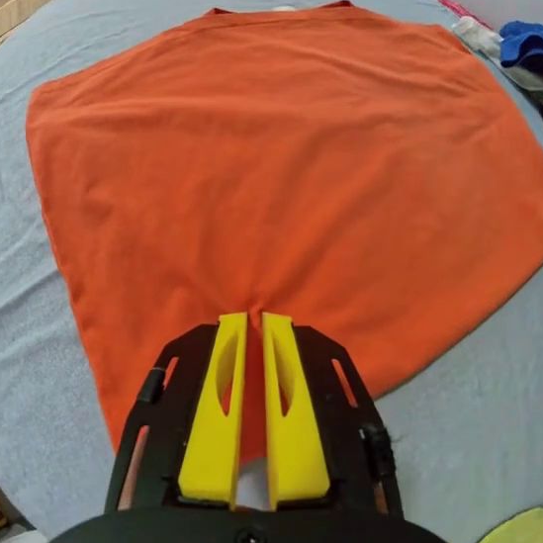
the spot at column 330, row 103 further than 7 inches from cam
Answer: yes
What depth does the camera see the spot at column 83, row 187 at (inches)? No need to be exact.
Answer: approx. 9 inches
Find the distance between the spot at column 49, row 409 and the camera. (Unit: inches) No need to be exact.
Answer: approx. 7 inches
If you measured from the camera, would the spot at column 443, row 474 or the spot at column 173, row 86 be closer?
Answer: the spot at column 443, row 474
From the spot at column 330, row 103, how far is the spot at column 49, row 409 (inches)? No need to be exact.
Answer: approx. 17 inches
